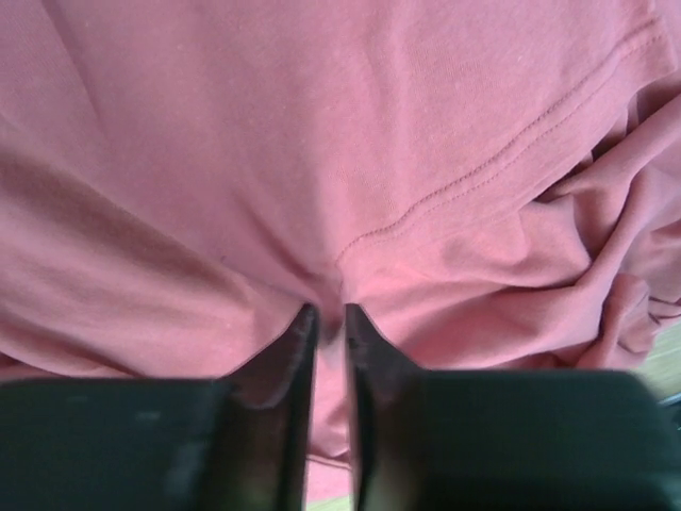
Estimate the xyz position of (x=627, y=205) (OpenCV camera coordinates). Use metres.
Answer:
(0.128, -0.023, 0.185)

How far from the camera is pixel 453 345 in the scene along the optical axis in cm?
20.4

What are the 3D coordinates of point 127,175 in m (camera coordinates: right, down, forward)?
(-0.066, -0.026, 0.129)

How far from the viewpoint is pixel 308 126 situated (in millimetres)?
132

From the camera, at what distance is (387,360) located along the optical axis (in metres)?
0.09

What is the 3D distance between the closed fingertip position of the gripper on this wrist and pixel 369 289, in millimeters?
41

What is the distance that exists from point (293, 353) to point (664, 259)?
0.930ft

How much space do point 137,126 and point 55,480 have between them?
11.6 centimetres

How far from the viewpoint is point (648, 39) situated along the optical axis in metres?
0.15

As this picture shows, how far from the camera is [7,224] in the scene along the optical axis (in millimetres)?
122

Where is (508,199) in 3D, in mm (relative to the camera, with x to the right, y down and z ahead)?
(63, -22, 159)

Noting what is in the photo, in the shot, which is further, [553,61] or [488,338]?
[488,338]

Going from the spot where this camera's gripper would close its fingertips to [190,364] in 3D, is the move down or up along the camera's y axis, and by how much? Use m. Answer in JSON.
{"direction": "down", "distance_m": 0.026}

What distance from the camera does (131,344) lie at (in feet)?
0.52

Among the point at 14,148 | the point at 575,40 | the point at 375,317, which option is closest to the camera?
the point at 14,148

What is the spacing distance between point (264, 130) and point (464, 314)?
0.14 metres

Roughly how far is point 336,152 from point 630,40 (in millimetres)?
115

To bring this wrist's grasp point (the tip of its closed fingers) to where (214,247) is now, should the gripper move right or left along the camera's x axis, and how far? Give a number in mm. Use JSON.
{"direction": "left", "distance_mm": 42}

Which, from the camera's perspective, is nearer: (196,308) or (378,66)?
(378,66)

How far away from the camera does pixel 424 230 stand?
0.16 meters

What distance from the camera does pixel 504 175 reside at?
0.15m

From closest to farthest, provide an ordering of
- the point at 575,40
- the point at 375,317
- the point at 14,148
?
the point at 14,148, the point at 575,40, the point at 375,317

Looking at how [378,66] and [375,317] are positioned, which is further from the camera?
[375,317]

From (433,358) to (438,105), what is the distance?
12.2cm

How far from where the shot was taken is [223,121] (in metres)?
0.13

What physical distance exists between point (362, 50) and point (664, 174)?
160 millimetres

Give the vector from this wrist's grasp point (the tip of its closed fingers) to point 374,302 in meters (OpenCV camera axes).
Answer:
(0.018, 0.002, 0.043)
